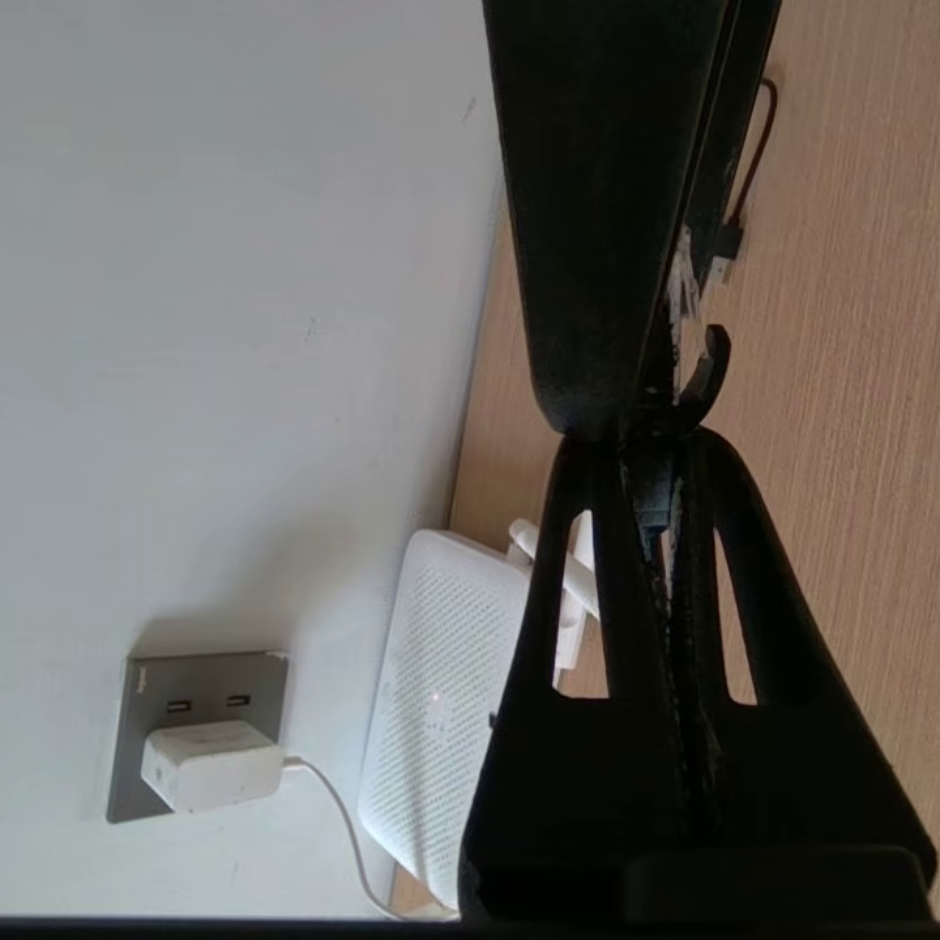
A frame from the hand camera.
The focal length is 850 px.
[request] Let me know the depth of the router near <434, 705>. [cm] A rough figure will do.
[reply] 49 centimeters
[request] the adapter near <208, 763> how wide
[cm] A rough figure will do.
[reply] 4 centimeters
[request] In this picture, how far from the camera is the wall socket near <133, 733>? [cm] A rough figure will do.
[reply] 43 centimeters
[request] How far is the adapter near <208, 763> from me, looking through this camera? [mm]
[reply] 428 millimeters
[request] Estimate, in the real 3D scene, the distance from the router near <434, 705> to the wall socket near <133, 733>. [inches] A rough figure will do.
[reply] 6 inches
